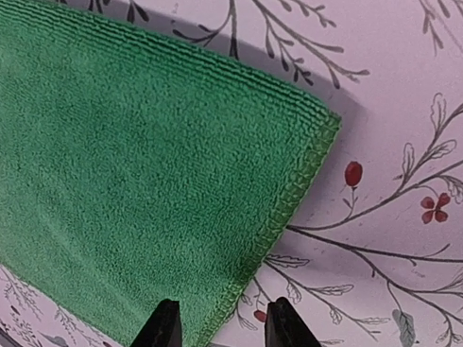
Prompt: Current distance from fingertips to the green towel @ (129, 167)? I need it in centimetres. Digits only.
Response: 5.7

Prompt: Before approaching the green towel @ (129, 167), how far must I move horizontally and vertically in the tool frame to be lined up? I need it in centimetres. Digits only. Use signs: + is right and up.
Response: -3.1, 3.6

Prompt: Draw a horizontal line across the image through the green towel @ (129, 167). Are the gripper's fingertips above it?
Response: no

